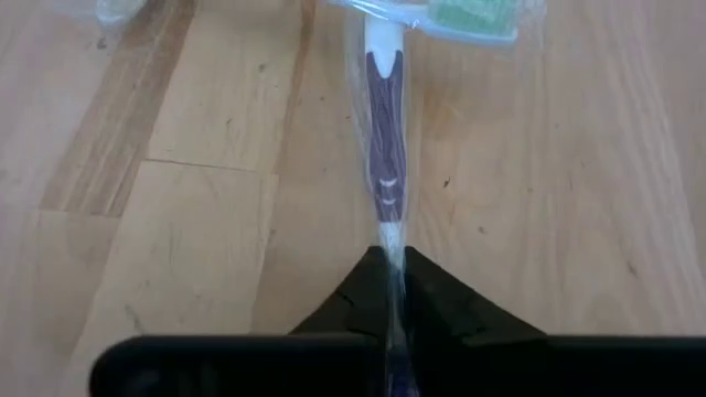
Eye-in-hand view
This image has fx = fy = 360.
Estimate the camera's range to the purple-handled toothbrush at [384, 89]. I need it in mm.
115 mm

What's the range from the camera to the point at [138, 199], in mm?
102 mm

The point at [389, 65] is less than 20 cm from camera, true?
Yep

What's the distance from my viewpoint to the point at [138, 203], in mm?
102 mm

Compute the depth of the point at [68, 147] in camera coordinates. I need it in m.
0.107 m

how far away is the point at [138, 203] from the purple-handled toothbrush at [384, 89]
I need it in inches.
3.2 in

